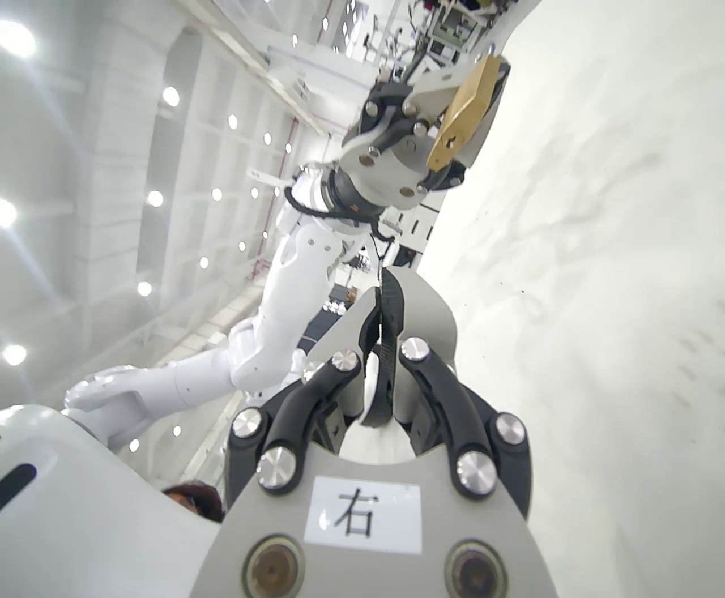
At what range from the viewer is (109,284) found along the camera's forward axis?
3323 mm

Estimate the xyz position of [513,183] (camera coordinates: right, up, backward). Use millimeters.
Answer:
(167, 114, -311)

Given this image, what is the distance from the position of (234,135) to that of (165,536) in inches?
214.87

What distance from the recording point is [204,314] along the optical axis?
544.8cm

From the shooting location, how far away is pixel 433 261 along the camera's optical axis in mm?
517

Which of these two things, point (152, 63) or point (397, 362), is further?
point (152, 63)

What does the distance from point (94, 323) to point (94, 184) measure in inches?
71.26

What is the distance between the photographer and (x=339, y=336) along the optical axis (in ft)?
0.315

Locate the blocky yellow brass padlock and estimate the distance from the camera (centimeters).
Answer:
(463,115), 12.1 centimeters

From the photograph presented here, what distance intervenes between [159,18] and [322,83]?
2.635 metres

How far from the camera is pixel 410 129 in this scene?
161mm

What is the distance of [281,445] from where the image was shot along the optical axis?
0.061m

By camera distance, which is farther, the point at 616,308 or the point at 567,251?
the point at 567,251

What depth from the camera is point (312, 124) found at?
18.851ft

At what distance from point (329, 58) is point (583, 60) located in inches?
216.34

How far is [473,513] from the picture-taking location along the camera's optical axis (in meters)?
0.053

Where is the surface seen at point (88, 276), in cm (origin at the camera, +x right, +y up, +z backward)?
(-340.1, 7.2, -302.0)

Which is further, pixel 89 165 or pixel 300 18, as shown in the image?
pixel 300 18
